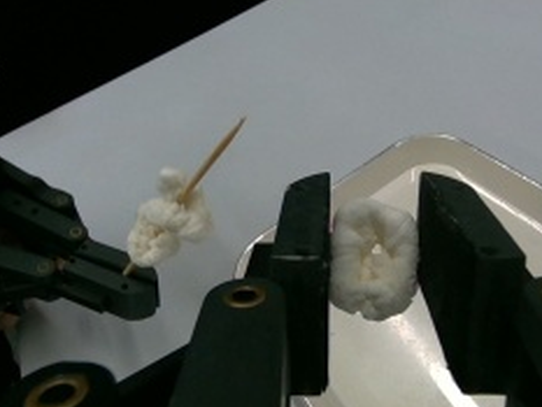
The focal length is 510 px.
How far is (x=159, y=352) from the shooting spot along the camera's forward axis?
276mm

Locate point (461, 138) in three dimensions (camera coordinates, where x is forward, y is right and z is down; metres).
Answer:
(0.304, 0.120, -0.041)

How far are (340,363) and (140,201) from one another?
20.7cm

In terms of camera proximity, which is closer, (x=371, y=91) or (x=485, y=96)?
(x=485, y=96)

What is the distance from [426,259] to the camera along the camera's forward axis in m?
0.09

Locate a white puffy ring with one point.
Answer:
[373,256]

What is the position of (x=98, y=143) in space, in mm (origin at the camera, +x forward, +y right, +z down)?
(459, -148, -53)

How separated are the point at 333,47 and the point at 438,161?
0.631 feet

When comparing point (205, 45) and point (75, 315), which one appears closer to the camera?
point (75, 315)

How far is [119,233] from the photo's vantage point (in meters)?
0.36

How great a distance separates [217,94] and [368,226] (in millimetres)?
379

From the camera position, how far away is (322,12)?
19.61 inches

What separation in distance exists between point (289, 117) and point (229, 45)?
0.17 m

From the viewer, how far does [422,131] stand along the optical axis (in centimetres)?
32.0

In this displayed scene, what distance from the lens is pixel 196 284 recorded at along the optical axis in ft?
0.99

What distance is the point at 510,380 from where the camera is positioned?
0.07 m

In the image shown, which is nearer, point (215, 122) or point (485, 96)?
point (485, 96)

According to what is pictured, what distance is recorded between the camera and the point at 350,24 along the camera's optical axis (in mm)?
459
